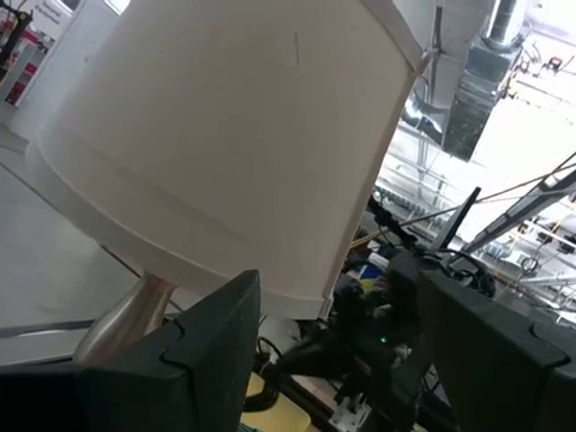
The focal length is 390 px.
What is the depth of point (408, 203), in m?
5.23
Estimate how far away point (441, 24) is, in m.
2.97
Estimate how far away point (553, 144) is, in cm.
325.5
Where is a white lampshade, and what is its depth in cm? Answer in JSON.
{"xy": [204, 155], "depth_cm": 20.8}
